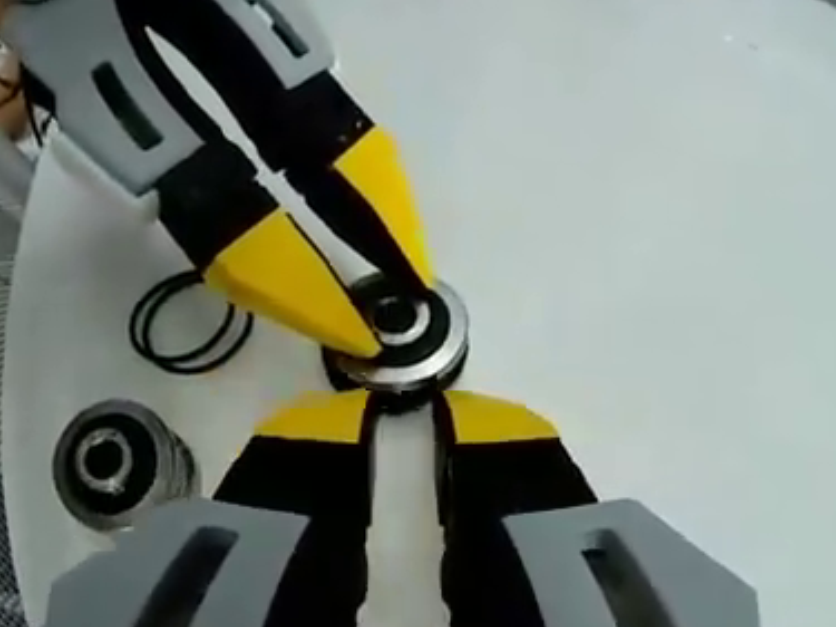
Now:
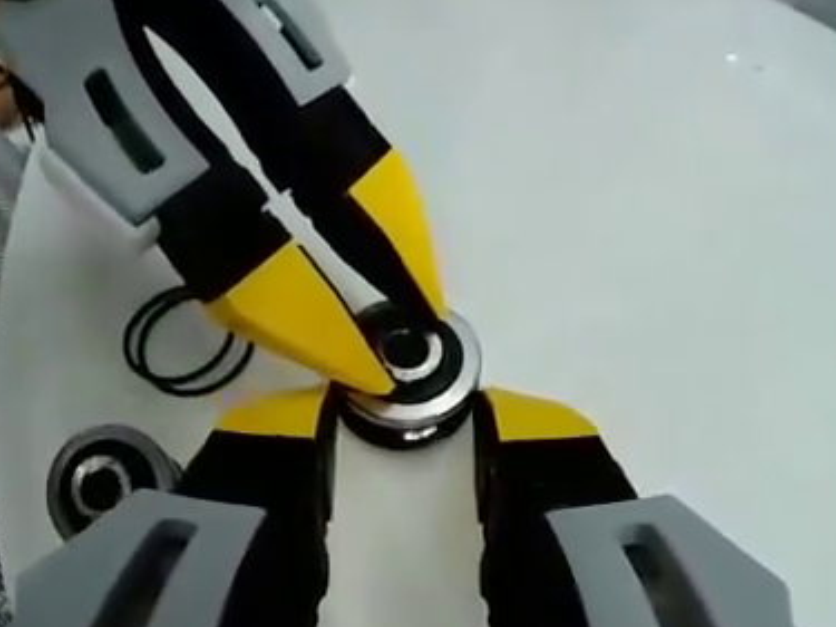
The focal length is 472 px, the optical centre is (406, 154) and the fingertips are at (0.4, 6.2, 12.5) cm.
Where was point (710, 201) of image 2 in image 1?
[701, 176]
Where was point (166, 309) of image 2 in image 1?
[170, 293]
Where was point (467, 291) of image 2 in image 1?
[455, 265]
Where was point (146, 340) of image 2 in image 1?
[150, 322]
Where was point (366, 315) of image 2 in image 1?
[358, 287]
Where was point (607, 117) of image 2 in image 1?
[598, 97]
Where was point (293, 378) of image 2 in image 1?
[293, 350]
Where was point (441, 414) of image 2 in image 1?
[427, 377]
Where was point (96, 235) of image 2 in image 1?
[104, 226]
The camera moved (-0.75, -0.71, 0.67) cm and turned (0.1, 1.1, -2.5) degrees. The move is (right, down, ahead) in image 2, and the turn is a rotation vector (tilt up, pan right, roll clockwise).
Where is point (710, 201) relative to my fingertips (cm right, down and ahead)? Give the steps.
In image 1: (701, 176)
Lens distortion: too large to triangulate
Depth by eye ≈ 20.6 cm
Right of the camera ≈ 15.6 cm
Down from the camera ≈ 2.4 cm
Offset = (right, down, depth) - fingertips = (15.6, 2.4, 20.6) - (0.4, 6.2, 12.5) = (15.2, -3.8, 8.1) cm
If I closed now, would that point be between the fingertips? no
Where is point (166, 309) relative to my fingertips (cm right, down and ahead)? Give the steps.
In image 1: (170, 293)
Lens distortion: too large to triangulate
Depth by eye ≈ 15.0 cm
Right of the camera ≈ -8.8 cm
Down from the camera ≈ 5.6 cm
Offset = (right, down, depth) - fingertips = (-8.8, 5.6, 15.0) - (0.4, 6.2, 12.5) = (-9.2, -0.6, 2.5) cm
If I closed now, would that point be between the fingertips? no
